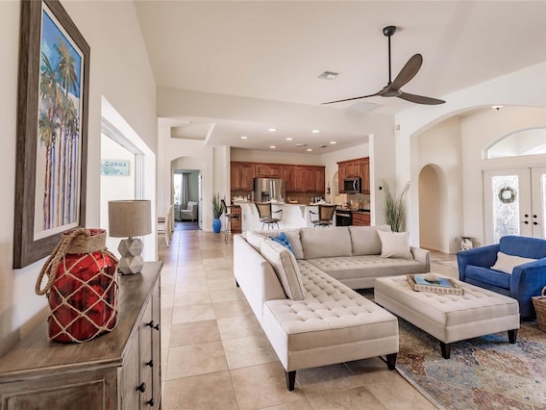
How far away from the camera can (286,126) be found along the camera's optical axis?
557 centimetres

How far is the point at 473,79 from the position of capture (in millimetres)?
4331

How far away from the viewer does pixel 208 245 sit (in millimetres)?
6981

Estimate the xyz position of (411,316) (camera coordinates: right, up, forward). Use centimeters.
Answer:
(125, -100, 255)

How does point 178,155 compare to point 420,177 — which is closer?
point 420,177

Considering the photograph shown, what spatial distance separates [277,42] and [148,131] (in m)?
2.02

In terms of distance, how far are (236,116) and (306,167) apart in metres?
5.33

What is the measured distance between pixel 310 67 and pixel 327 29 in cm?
92

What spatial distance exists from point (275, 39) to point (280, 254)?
2.44 meters

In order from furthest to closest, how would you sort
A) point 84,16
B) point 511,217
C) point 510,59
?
point 511,217, point 510,59, point 84,16

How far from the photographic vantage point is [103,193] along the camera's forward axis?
302 cm

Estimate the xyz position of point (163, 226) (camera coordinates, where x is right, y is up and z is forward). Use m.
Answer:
(-2.59, -0.51, 6.66)

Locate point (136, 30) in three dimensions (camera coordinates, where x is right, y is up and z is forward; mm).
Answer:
(-1350, 1730, 2786)

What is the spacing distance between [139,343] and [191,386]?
3.76ft

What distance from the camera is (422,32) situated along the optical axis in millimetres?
3082

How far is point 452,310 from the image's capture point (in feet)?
7.43

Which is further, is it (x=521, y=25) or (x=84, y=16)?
(x=521, y=25)

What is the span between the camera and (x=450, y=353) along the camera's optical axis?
233 cm

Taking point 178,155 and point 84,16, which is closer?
point 84,16

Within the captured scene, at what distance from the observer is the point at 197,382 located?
2.00 m

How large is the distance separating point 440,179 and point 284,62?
500 cm

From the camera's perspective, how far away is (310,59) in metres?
3.68

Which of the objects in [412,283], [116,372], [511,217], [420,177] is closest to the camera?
[116,372]
